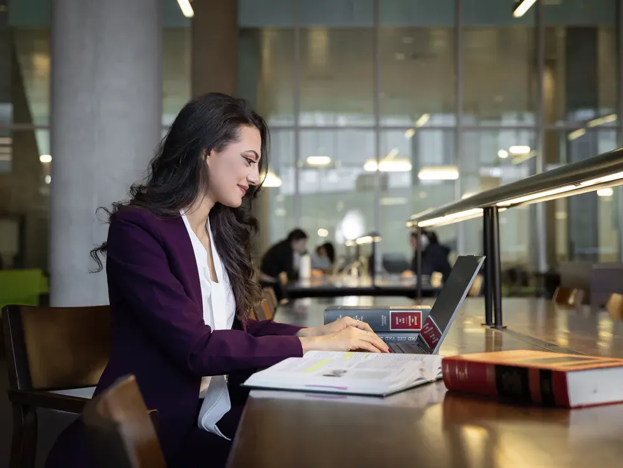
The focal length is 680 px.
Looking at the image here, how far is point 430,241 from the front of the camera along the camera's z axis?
24.9 ft

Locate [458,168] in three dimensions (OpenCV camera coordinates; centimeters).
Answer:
(232, -103, 1077)

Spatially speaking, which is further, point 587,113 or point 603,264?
point 587,113

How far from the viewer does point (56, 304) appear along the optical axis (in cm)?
363

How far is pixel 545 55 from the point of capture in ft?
35.8

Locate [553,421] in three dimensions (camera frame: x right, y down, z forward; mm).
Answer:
(334, 257, 939)

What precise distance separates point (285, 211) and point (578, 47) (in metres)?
5.39

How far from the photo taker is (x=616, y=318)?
266cm

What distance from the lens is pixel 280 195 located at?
35.3ft

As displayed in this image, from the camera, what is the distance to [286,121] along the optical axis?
10.9 meters

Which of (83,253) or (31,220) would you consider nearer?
(83,253)

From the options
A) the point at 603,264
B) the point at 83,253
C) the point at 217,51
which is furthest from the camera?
the point at 217,51

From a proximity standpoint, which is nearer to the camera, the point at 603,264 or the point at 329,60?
the point at 603,264

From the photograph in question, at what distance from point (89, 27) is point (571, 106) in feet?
29.8

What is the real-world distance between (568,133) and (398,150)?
2695 mm

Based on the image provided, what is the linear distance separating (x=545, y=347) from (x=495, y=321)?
528 millimetres

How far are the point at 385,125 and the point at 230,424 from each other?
31.4ft

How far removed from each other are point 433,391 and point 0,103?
36.3 ft

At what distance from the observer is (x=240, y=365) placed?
1.38m

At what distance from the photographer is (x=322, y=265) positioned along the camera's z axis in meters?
8.61

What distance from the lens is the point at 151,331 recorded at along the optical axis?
4.76ft

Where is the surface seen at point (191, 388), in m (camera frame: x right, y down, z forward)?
(-0.27, 0.35, 1.51)

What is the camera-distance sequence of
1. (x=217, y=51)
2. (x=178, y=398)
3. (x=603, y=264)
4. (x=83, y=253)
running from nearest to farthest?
(x=178, y=398)
(x=83, y=253)
(x=603, y=264)
(x=217, y=51)
